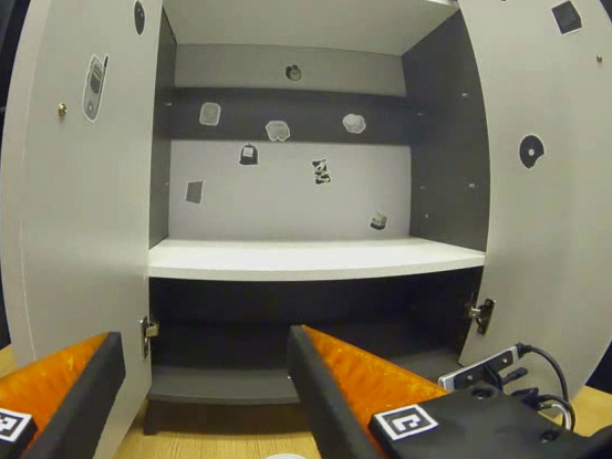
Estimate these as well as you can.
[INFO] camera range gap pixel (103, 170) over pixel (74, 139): 57 millimeters.
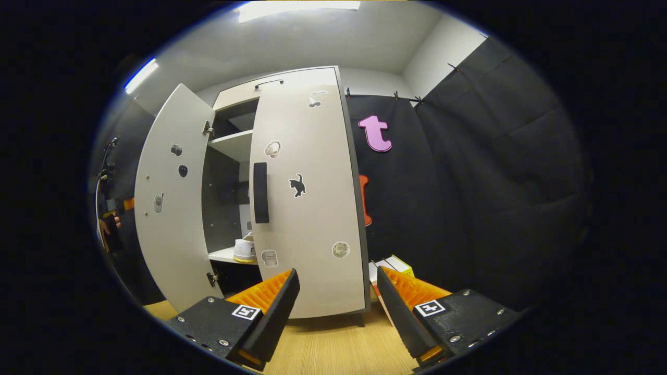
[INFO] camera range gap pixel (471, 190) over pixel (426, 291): 589 millimeters.
